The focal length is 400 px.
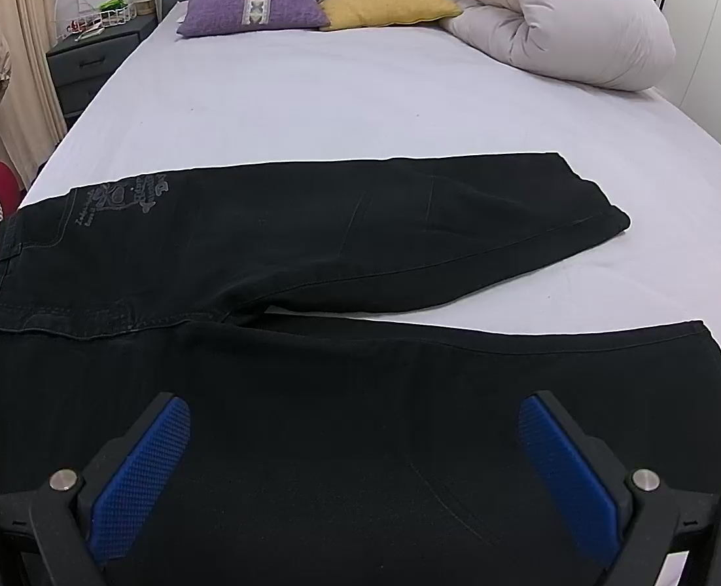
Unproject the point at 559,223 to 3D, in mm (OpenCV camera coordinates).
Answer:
(240, -81, 439)

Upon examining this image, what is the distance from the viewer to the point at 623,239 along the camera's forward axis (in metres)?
0.445

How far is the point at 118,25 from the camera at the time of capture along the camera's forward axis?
1246mm

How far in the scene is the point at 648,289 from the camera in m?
0.390

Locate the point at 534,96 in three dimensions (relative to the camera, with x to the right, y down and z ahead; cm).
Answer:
(37.5, -41.6, 73.3)

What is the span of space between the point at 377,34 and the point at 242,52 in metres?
0.392

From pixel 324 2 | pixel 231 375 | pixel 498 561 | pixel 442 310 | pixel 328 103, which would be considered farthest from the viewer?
pixel 324 2

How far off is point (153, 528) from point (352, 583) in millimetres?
123

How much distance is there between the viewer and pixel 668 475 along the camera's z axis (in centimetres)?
24.0

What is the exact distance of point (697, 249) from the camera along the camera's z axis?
1.485 feet

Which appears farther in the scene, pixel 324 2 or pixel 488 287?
pixel 324 2

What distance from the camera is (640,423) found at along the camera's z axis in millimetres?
272

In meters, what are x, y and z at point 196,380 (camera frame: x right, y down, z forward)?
(-0.113, 0.061, 0.259)

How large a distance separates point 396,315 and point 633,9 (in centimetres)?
117.0

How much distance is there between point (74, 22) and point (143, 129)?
1.547 meters

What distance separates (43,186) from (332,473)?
0.532 meters

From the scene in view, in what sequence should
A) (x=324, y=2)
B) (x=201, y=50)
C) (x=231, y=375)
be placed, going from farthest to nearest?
(x=324, y=2)
(x=201, y=50)
(x=231, y=375)

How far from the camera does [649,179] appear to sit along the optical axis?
565mm

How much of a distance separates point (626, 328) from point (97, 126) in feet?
2.664

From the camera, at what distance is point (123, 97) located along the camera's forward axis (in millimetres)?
618

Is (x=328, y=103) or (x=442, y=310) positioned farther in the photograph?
(x=328, y=103)

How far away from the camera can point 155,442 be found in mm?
91

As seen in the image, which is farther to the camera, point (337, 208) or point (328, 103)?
point (328, 103)
